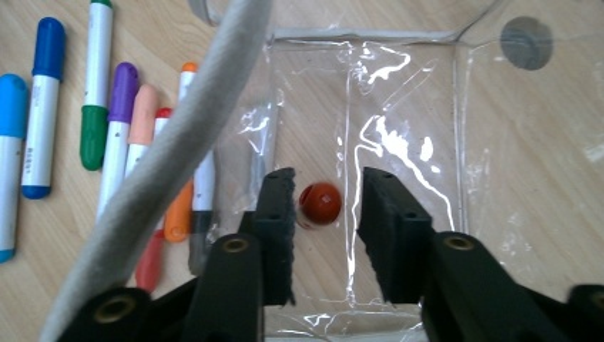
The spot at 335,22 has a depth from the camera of 261 mm.
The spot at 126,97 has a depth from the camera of 229 mm.
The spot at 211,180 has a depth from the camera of 228 mm.
